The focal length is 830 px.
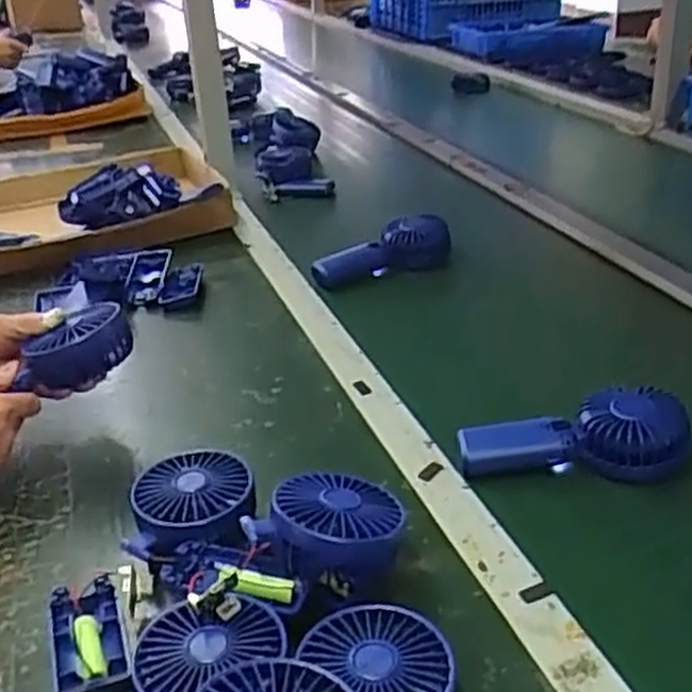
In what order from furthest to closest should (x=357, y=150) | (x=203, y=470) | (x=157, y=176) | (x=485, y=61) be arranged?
(x=485, y=61) > (x=357, y=150) > (x=157, y=176) > (x=203, y=470)

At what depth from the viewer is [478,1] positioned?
226.9cm

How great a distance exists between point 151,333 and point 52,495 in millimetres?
280

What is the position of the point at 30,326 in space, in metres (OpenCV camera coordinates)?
(-0.264, -0.016, 0.692)

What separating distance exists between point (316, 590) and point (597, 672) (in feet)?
0.583

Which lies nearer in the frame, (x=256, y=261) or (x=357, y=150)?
(x=256, y=261)

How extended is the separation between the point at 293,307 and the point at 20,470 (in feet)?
1.148

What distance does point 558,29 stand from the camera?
207.8 cm

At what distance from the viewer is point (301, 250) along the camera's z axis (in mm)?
1353

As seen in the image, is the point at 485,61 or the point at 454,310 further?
the point at 485,61

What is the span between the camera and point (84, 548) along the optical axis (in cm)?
61.0

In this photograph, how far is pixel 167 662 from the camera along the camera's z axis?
18.39 inches

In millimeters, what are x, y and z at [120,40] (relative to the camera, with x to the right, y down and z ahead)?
(-731, -989, 2699)

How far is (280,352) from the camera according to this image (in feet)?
2.728

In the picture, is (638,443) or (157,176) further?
(157,176)

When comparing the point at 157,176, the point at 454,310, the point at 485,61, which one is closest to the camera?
the point at 454,310

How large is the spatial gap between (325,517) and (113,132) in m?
1.342

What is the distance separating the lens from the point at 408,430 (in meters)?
0.711

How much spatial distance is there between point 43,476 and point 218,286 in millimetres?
353

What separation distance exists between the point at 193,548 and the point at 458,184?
2.906 ft

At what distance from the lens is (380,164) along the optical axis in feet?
4.894

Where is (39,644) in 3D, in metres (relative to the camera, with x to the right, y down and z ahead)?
(-0.198, 0.193, 0.531)

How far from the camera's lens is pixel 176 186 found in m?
1.201
